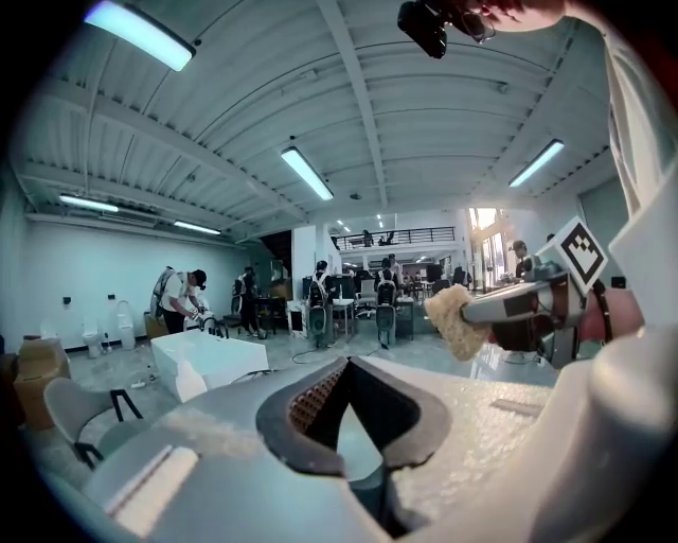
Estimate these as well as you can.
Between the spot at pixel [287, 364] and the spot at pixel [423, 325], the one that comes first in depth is the spot at pixel [287, 364].
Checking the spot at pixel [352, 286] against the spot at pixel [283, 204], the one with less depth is the spot at pixel [283, 204].
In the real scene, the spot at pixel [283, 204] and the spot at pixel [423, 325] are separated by 3.6 metres, point to point.
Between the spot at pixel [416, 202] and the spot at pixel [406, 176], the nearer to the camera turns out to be the spot at pixel [406, 176].
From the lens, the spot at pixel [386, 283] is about 2.6 metres away.
